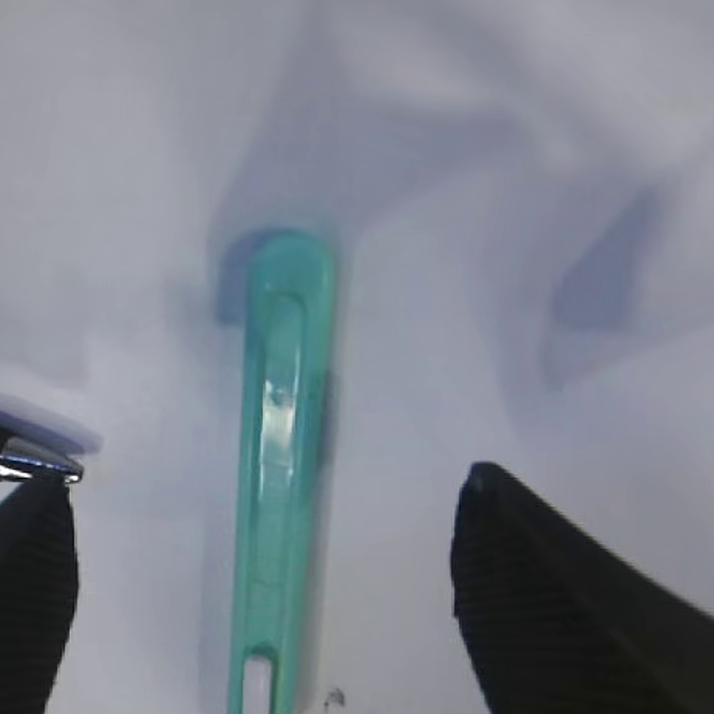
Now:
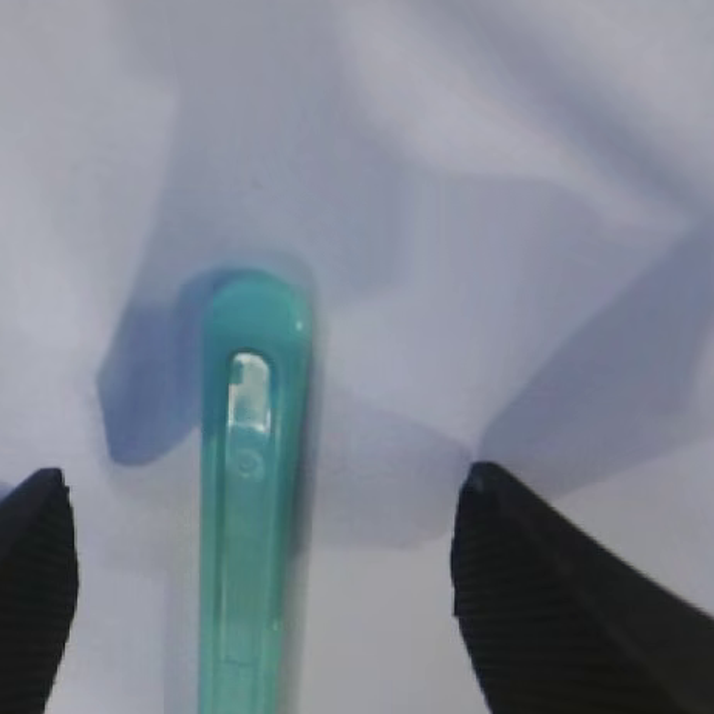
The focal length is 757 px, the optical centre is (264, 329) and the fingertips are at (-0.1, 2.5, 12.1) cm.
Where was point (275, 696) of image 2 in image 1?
[301, 614]
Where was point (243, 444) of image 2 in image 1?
[278, 380]
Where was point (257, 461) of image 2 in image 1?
[289, 397]
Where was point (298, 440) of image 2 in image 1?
[324, 372]
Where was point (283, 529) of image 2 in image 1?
[311, 453]
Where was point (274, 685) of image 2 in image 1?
[300, 604]
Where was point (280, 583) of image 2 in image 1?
[307, 505]
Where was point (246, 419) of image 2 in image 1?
[281, 360]
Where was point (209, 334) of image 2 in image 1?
[252, 286]
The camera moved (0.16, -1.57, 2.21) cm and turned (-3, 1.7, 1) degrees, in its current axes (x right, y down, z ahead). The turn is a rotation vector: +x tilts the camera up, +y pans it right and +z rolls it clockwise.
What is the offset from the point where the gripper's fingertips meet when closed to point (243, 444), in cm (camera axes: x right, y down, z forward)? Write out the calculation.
Same point in image 1: (278, 380)
Lens distortion: small
With the camera's turn undone = (278, 380) rotated by (3, -1.7, -1) degrees = (256, 340)
Disparity in y = 340 - 444 = -104 px
Pixels from centre = 340 - 329 = 11 px
Depth = (focal length * move down - pixels from centre * move ahead) / disparity = (757 * (-1.57) - 11 * 2.21) / (-104) = (-1188.49 - 24.31) / (-104) = -1212.8 / (-104) = 11.7 cm
Right of the camera = (x - centre x) * depth / focal length = (243 - 264) * 11.7 / 757 = -0.3 cm
Down from the camera = (y - centre y) * depth / focal length = (444 - 329) * 11.7 / 757 = 1.8 cm
Offset = (right, down, depth) - fingertips = (-0.3, 1.8, 11.7) - (-0.1, 2.5, 12.1) = (-0.2, -0.7, -0.4) cm
Is that point where the fingertips would close? yes
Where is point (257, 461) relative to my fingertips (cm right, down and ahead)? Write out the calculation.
Same point in image 1: (289, 397)
Lens distortion: small
With the camera's turn undone = (289, 397) rotated by (3, -1.7, -1) degrees = (267, 357)
Disparity in y = 357 - 461 = -104 px
Pixels from centre = 357 - 329 = 28 px
Depth = (focal length * move down - pixels from centre * move ahead) / disparity = (757 * (-1.57) - 28 * 2.21) / (-104) = (-1188.49 - 61.88) / (-104) = -1250.37 / (-104) = 12.0 cm
Right of the camera = (x - centre x) * depth / focal length = (257 - 264) * 12.0 / 757 = -0.1 cm
Down from the camera = (y - centre y) * depth / focal length = (461 - 329) * 12.0 / 757 = 2.1 cm
Offset = (right, down, depth) - fingertips = (-0.1, 2.1, 12.0) - (-0.1, 2.5, 12.1) = (0.0, -0.4, -0.1) cm
Is that point where the fingertips would close? yes
